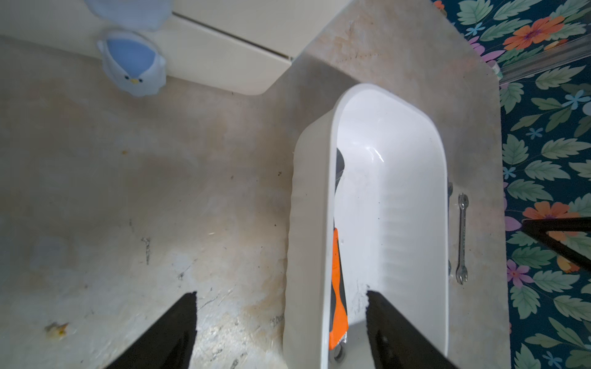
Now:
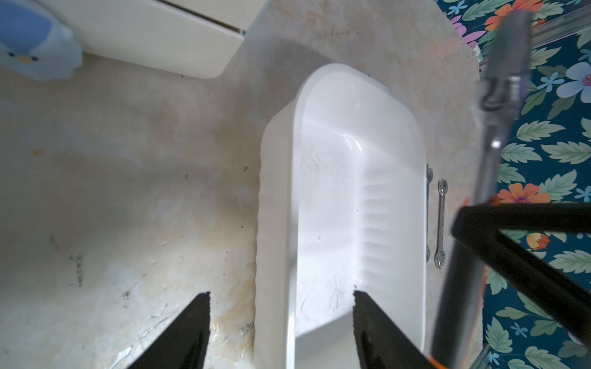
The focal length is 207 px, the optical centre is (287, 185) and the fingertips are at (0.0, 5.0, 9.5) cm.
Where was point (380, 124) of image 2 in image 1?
[402, 137]
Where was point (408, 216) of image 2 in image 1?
[429, 225]
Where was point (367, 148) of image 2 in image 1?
[388, 159]
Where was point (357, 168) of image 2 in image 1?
[379, 177]
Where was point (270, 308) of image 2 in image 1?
[303, 301]
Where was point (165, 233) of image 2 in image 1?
[213, 226]
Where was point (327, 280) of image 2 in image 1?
[350, 283]
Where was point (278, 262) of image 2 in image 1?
[312, 257]
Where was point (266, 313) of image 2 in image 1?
[298, 305]
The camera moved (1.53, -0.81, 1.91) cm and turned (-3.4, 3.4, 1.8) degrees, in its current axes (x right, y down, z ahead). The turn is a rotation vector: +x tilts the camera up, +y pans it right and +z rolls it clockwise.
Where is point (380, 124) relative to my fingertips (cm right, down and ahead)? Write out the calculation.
Match in image 1: (402, 137)
Lens distortion: small
Corrected for the turn = (402, 137) rotated by (3.4, -3.4, -1.8) degrees = (386, 122)
Disparity in x = 386 − 380 = 6 px, too small to triangulate
Depth ≈ 19.5 cm
Right of the camera ≈ 8.9 cm
Down from the camera ≈ -5.4 cm
From the fingertips = (right, down, depth) − fingertips = (8.9, -5.4, 19.5) − (0.0, 5.0, 9.5) = (8.9, -10.4, 10.0) cm
Between the fingers? no
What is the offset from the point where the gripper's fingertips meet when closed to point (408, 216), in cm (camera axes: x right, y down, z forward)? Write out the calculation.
Match in image 1: (429, 225)
Lens distortion: small
Corrected for the turn = (429, 225) rotated by (3.4, -3.4, -1.8) degrees = (411, 207)
Disparity in y = 207 − 216 = -9 px, too small to triangulate
Depth ≈ 19.5 cm
Right of the camera ≈ 11.5 cm
Down from the camera ≈ 2.8 cm
From the fingertips = (right, down, depth) − fingertips = (11.5, 2.8, 19.5) − (0.0, 5.0, 9.5) = (11.5, -2.2, 10.0) cm
Between the fingers? no
